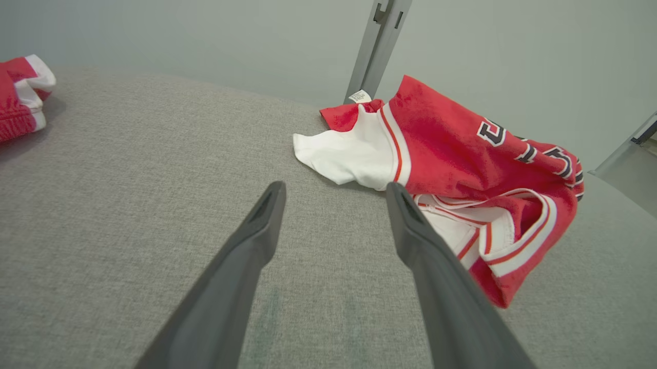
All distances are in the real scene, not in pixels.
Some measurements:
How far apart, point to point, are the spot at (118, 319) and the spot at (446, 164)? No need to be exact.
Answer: It's about 10 in.
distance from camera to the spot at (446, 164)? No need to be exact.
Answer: It's 9 in away.
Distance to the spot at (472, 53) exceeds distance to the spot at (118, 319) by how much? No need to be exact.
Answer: 19 in, approximately.
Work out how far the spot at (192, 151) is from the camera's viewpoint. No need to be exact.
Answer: It's about 9 in away.
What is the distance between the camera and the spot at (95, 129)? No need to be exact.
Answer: I'd say 8 in.
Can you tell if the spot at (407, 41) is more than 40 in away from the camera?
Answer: nope
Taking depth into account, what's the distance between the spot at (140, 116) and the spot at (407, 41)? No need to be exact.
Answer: Around 22 in.
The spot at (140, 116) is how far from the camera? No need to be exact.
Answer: Its depth is about 9 in.
